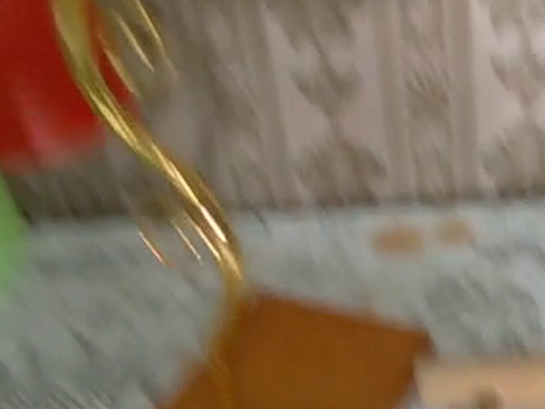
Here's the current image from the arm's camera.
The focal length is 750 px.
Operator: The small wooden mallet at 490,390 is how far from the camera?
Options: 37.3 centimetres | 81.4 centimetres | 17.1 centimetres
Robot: 37.3 centimetres
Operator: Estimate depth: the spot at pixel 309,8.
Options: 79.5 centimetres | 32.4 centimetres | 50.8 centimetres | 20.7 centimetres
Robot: 50.8 centimetres
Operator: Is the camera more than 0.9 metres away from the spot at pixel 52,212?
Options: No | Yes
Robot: No
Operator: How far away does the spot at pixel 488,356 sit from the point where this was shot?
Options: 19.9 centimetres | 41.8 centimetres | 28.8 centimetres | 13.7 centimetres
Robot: 41.8 centimetres
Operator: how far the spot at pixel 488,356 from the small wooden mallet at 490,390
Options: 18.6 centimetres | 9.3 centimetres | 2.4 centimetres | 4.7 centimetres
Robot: 4.7 centimetres
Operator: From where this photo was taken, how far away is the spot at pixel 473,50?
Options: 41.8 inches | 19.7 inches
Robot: 19.7 inches
